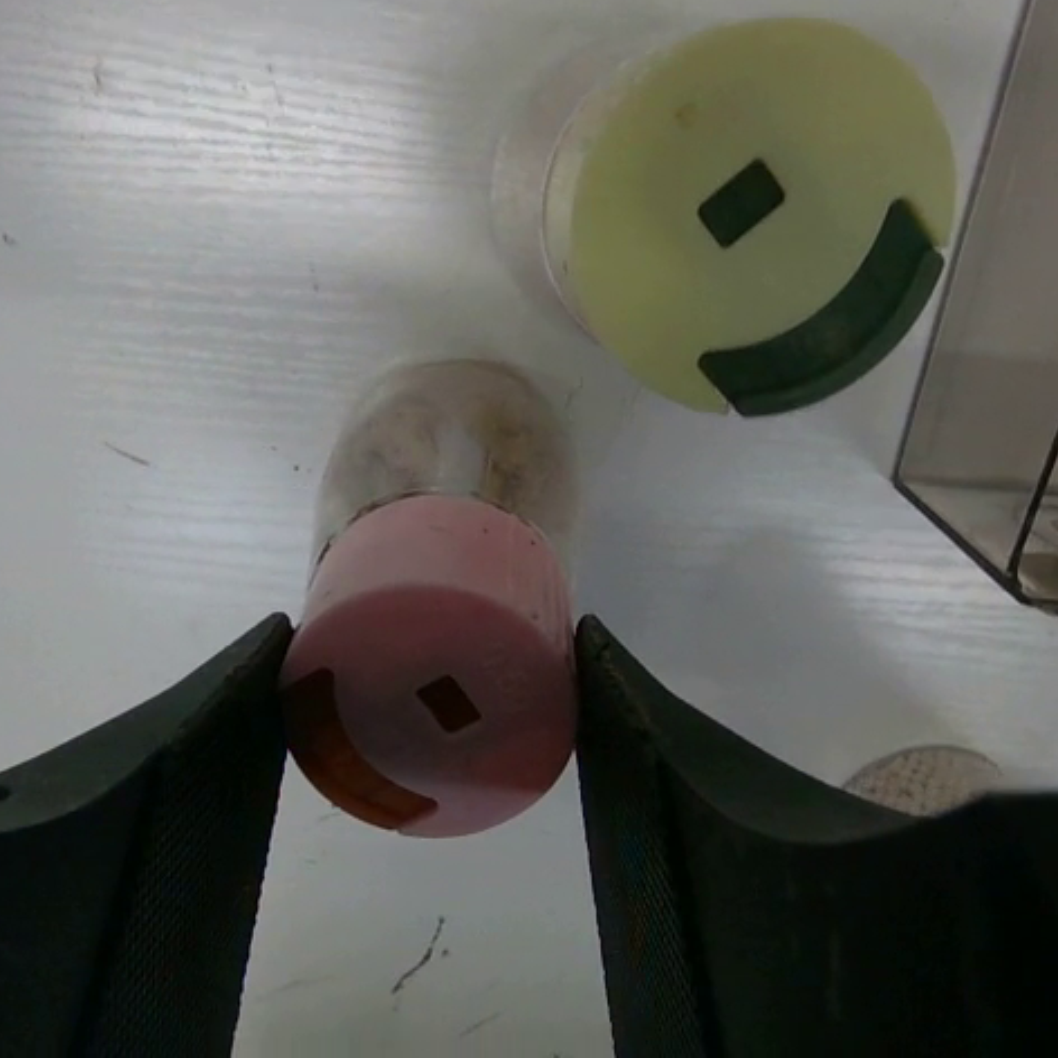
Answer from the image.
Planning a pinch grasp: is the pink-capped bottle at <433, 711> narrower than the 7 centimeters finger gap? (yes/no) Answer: Yes.
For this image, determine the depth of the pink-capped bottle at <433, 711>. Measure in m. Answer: It's roughly 0.126 meters from the lens.
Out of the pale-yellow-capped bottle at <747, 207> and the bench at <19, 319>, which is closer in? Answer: the pale-yellow-capped bottle
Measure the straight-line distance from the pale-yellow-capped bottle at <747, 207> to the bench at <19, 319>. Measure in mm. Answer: About 182 millimeters apart.
